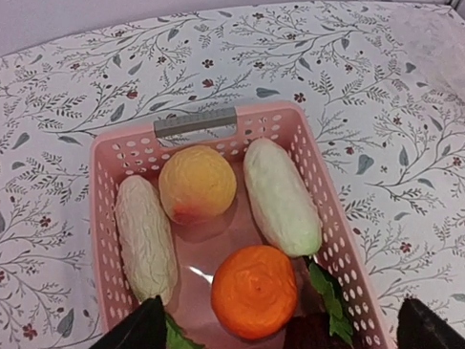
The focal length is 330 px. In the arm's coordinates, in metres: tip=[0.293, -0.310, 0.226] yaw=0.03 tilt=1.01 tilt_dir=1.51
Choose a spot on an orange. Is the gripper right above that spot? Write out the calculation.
Orange: at (255, 293)
Spot straight below the gripper: (251, 327)
Gap right in the image ~ 0.003 m
Gap up in the image ~ 0.029 m
Image right, in the arm's axes = (cos(yaw), sin(yaw)) = (cos(0.03), sin(0.03)) = (1.000, 0.030)
Image up, in the arm's axes = (-sin(yaw), cos(yaw)) = (-0.030, 1.000)
Move = gap right * image right + gap up * image up = 0.003 * (1.000, 0.030) + 0.029 * (-0.030, 1.000) = (0.002, 0.029) m
New position = tip + move = (0.293, -0.310) + (0.002, 0.029) = (0.295, -0.281) m
Length of the move = sqrt(0.002**2 + 0.029**2) = 0.029 m
Lined up (within 0.02 m)? 0.029 >= 0.02, so no
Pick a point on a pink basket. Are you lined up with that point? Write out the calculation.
Pink basket: at (129, 151)
Spot straight below the gripper: (251, 327)
Gap right in the image ~ -0.127 m
Gap up in the image ~ 0.151 m
Image right, in the arm's axes = (cos(yaw), sin(yaw)) = (cos(0.03), sin(0.03)) = (1.000, 0.030)
Image up, in the arm's axes = (-sin(yaw), cos(yaw)) = (-0.030, 1.000)
Move = gap right * image right + gap up * image up = -0.127 * (1.000, 0.030) + 0.151 * (-0.030, 1.000) = (-0.132, 0.147) m
New position = tip + move = (0.293, -0.310) + (-0.132, 0.147) = (0.161, -0.163) m
Length of the move = sqrt((-0.132)**2 + 0.147**2) = 0.198 m
Lined up (within 0.02 m)? 0.198 >= 0.02, so no
